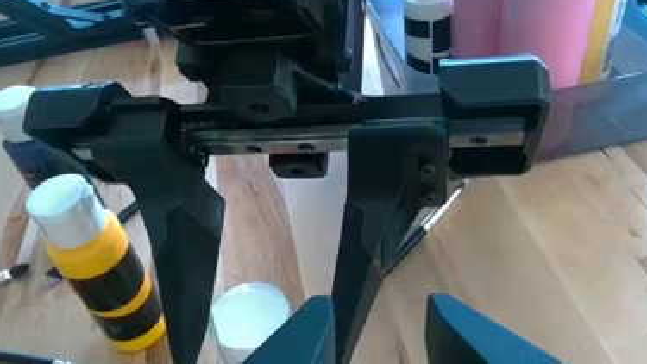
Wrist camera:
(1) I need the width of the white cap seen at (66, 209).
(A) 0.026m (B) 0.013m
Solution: A
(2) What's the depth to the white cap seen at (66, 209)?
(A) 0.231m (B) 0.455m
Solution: A
